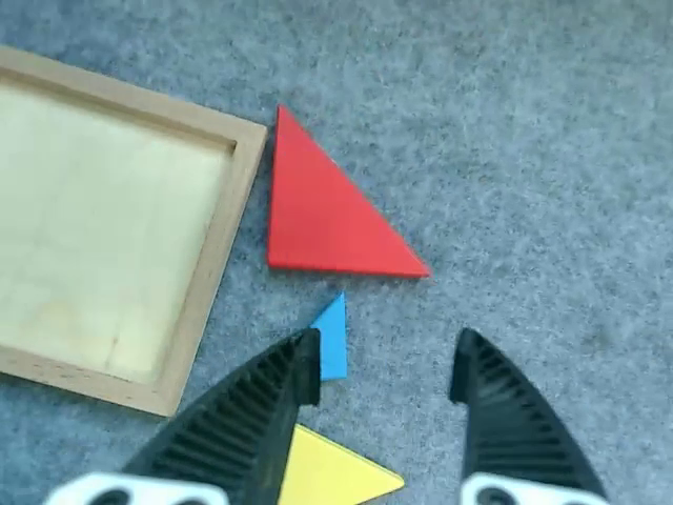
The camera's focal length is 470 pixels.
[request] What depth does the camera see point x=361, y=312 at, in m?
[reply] about 0.199 metres
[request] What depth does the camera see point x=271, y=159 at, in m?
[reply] about 0.203 metres
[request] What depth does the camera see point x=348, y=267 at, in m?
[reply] about 0.192 metres
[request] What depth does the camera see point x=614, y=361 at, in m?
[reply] about 0.211 metres
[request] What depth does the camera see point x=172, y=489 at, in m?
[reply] about 0.072 metres
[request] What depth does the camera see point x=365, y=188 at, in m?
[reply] about 0.206 metres
